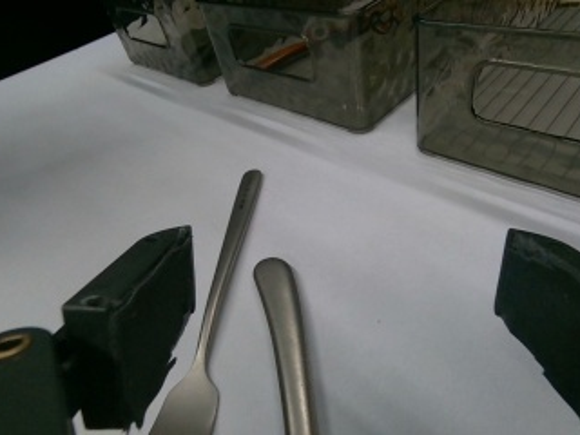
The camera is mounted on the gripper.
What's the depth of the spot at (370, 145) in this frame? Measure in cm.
Around 24.7 cm
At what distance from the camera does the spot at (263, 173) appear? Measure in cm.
Around 25.2 cm
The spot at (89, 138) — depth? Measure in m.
Around 0.344 m
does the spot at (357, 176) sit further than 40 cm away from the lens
No
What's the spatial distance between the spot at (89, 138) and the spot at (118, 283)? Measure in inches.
Around 12.6 in
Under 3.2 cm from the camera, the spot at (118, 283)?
No
